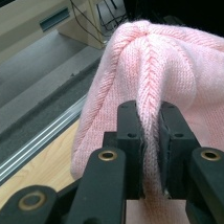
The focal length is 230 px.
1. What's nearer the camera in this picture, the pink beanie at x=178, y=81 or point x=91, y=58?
The pink beanie at x=178, y=81 is nearer.
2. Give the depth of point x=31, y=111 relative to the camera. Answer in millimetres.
The depth is 1432mm.
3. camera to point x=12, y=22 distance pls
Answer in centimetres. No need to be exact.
122cm from the camera.
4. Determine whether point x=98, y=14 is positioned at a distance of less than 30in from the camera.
No
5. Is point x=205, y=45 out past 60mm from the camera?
Yes
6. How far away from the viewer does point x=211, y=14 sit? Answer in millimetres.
1276mm, roughly.
